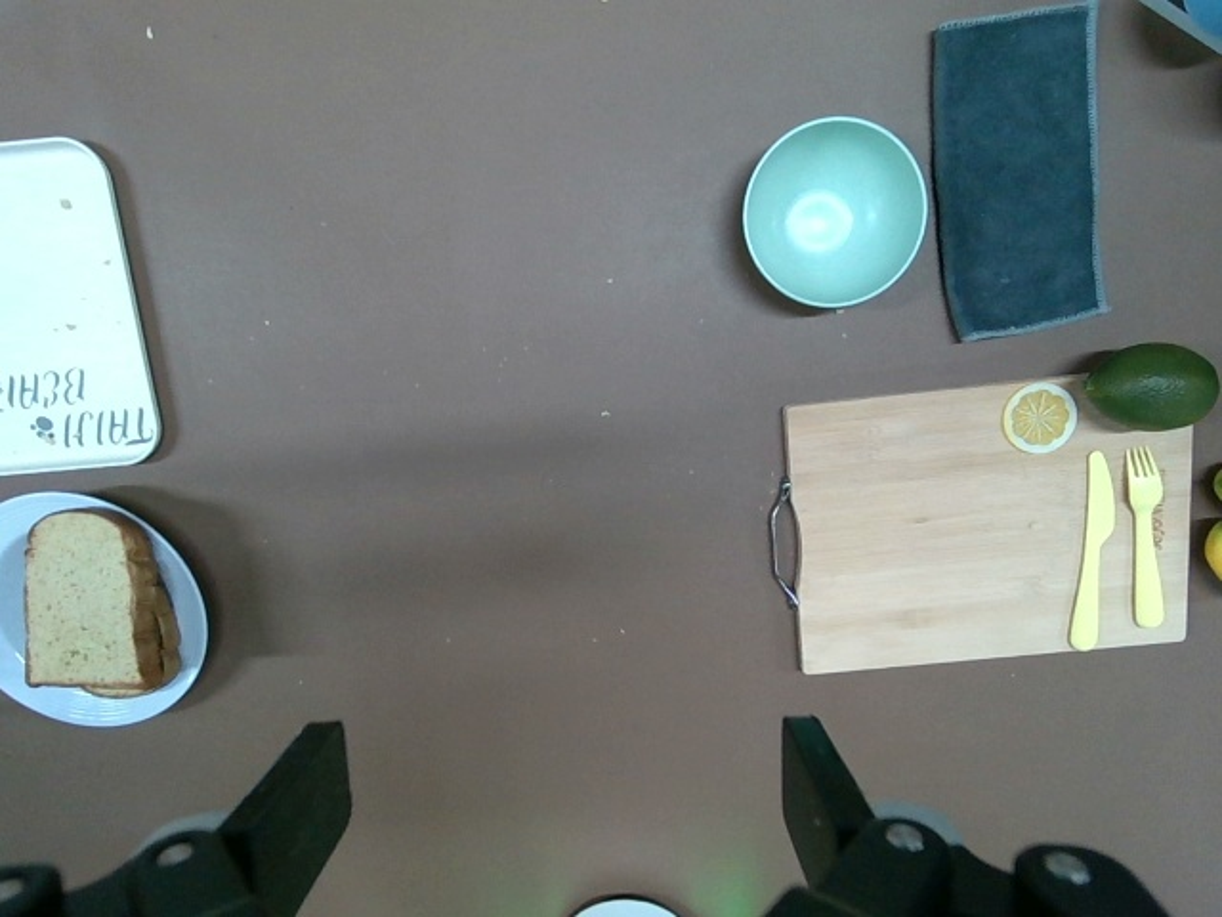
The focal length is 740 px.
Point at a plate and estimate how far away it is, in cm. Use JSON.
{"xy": [69, 705], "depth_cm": 64.7}
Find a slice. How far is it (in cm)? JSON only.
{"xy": [100, 612], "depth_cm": 57.8}
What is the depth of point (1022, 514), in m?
0.616
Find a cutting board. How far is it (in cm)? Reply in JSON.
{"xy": [940, 533], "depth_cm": 62.1}
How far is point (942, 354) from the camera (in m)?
0.602
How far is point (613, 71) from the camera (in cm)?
56.4
